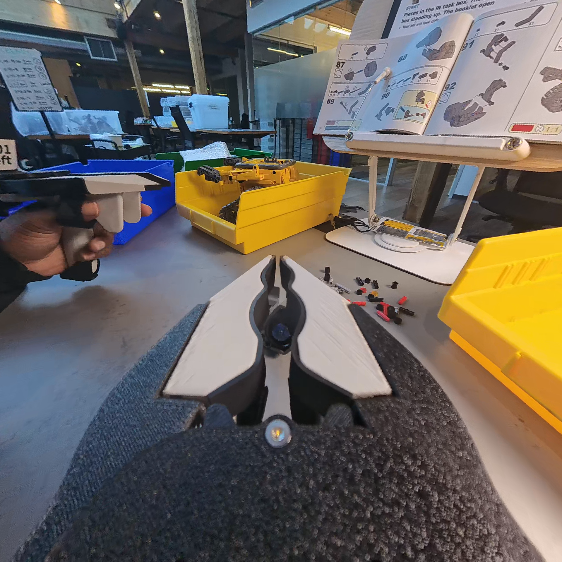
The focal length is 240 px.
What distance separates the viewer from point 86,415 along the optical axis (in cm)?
17.7

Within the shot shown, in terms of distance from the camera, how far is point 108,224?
25.6cm

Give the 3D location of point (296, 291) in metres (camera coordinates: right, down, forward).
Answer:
(0.007, 0.005, 0.103)

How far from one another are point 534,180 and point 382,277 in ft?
6.94

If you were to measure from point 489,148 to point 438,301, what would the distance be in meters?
0.17

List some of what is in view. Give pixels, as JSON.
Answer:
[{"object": "blue bin", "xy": [146, 170]}]

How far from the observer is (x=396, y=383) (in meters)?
0.07

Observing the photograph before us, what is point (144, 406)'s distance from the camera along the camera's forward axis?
0.06 m

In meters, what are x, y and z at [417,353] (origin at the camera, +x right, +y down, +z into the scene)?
(0.130, 0.069, 0.224)

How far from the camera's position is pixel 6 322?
10.24 inches

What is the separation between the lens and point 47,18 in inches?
187.28

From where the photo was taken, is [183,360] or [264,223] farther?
[264,223]

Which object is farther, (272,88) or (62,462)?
(272,88)

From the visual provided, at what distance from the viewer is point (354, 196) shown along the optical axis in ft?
10.74

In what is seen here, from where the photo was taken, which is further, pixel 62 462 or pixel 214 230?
pixel 214 230

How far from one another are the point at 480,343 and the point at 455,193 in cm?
385.8

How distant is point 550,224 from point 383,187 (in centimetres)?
262.8

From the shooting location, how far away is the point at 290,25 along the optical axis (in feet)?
14.89
